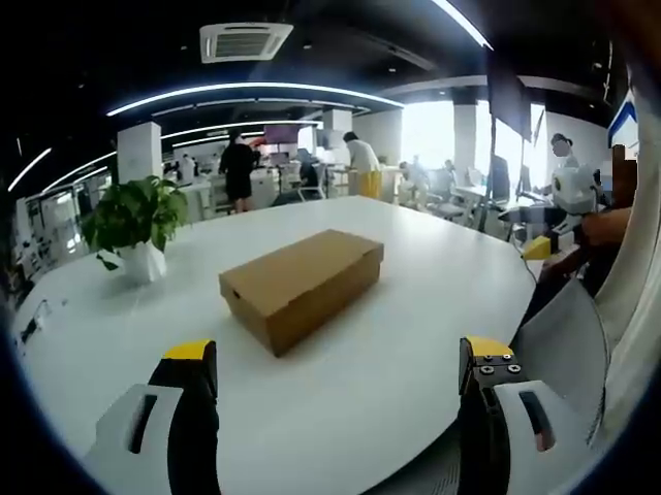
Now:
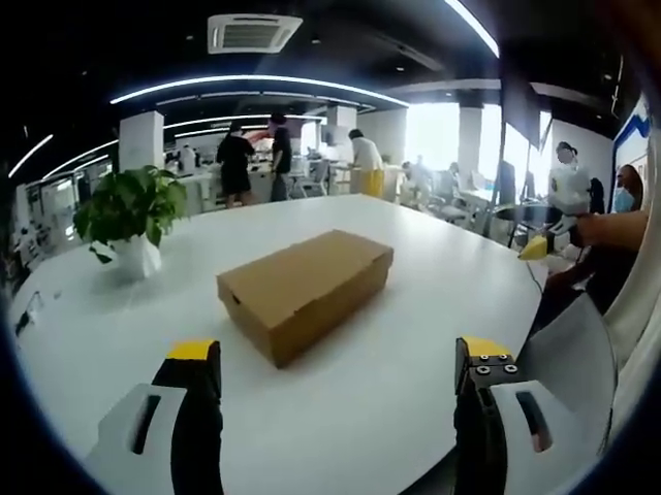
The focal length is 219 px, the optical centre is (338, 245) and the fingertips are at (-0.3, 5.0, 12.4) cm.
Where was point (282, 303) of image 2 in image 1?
[277, 295]
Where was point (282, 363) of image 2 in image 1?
[280, 352]
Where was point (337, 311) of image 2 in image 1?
[331, 303]
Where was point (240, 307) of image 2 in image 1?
[240, 301]
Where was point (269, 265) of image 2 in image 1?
[266, 262]
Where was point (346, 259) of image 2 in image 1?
[337, 254]
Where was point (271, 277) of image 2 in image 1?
[268, 273]
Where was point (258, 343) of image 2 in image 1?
[259, 336]
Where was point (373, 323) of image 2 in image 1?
[367, 314]
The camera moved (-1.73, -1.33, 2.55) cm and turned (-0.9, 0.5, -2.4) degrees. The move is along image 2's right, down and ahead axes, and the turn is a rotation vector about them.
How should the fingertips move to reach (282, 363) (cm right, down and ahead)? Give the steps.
Match in image 1: (280, 352)
Lens distortion: too large to triangulate
Estimated depth ~ 27.0 cm
Right of the camera ~ -7.9 cm
Down from the camera ~ 16.6 cm
From the fingertips = (right, down, depth) - fingertips = (-7.9, 16.6, 27.0) - (-0.3, 5.0, 12.4) = (-7.6, 11.6, 14.6) cm
Would closing now pinch that exact spot? no
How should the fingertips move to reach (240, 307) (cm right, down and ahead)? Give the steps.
Match in image 1: (240, 301)
Lens distortion: too large to triangulate
Estimated depth ~ 27.3 cm
Right of the camera ~ -13.6 cm
Down from the camera ~ 8.6 cm
From the fingertips = (right, down, depth) - fingertips = (-13.6, 8.6, 27.3) - (-0.3, 5.0, 12.4) = (-13.3, 3.6, 14.9) cm
Would closing now pinch that exact spot? no
